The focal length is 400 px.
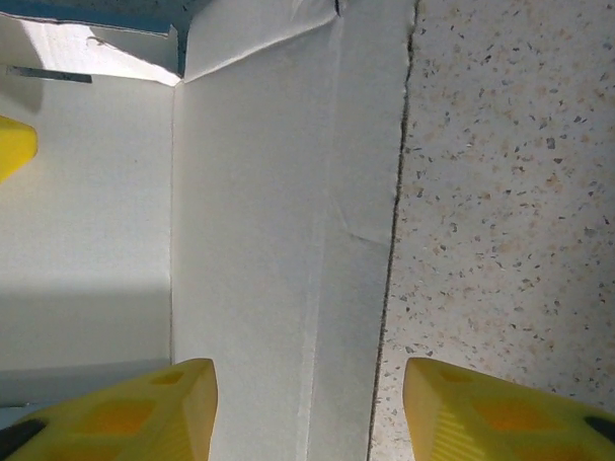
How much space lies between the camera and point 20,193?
215 mm

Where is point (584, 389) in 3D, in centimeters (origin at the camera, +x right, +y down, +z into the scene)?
(12.1, 6.9, 17.2)

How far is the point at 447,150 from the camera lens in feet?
0.59

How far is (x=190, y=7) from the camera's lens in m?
0.22

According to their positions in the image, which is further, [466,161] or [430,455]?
[466,161]

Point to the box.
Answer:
(261, 237)

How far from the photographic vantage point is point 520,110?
0.17m

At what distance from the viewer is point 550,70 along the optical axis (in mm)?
161

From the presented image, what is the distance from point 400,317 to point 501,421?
5.00 inches

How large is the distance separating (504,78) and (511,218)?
60 mm

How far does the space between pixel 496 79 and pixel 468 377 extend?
5.48 inches

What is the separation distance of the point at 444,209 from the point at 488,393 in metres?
0.12

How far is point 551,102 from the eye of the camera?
6.41 inches

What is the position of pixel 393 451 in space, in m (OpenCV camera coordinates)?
(0.046, 0.117, 0.209)

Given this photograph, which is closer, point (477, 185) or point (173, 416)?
point (173, 416)

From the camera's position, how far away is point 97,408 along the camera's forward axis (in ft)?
0.23

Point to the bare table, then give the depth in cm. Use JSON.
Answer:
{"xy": [525, 186], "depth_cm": 17.0}

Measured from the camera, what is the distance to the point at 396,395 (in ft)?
0.67

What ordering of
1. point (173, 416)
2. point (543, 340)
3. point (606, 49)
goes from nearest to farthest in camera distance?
point (173, 416) → point (606, 49) → point (543, 340)
